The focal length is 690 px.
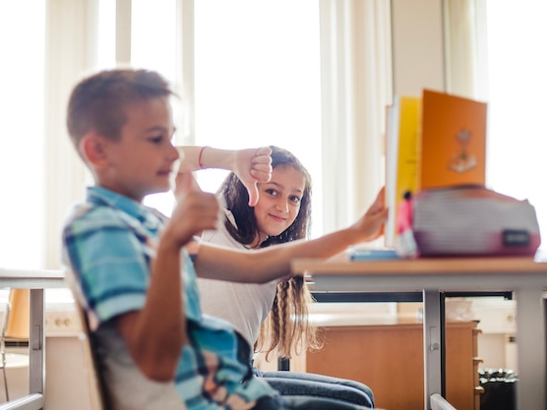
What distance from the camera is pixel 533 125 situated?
3753mm

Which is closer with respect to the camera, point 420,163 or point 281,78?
point 420,163

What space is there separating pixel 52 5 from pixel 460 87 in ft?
7.48

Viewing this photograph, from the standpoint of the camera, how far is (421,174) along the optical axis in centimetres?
106

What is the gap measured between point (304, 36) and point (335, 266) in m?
3.21

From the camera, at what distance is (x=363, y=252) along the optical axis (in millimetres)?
1138

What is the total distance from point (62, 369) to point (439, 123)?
2987mm

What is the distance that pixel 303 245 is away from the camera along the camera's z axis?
4.48 feet

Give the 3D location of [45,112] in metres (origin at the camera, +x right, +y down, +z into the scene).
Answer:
(-1.23, -0.50, 3.71)

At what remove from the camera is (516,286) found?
38.7 inches

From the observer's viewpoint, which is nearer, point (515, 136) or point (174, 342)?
point (174, 342)

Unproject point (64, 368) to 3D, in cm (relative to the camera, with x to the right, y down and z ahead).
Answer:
(-108, 84, 355)

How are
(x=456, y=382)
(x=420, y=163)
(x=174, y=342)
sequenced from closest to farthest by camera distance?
(x=174, y=342) < (x=420, y=163) < (x=456, y=382)

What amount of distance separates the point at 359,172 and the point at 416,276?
9.00 ft

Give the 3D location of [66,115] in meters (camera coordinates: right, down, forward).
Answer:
(-0.31, -0.13, 1.03)

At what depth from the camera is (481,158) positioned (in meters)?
1.12

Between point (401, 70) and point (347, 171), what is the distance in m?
0.62

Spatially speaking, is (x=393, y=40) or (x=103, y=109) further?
(x=393, y=40)

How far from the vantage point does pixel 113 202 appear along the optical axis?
971 mm

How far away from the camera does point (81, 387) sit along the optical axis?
355cm

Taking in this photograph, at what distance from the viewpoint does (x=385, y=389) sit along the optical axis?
2855mm

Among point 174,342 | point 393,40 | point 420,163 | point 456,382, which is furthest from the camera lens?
point 393,40

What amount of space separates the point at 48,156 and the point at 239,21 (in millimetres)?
1322
